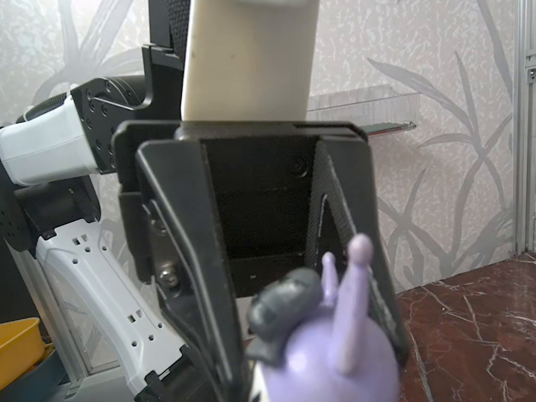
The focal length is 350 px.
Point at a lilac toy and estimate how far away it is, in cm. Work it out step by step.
Pixel: (326, 390)
Opposite edges: (253, 382), (394, 357)
Size in pixels = √((394 − 253)² + (382 − 357)²) = 143 px
True size ≈ 2.9 cm
Depth = focal length × true size / size in pixels = 350 × 2.9 / 143 = 7.1 cm
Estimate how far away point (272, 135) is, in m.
0.125
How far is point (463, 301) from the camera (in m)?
0.669
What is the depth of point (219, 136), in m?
0.120
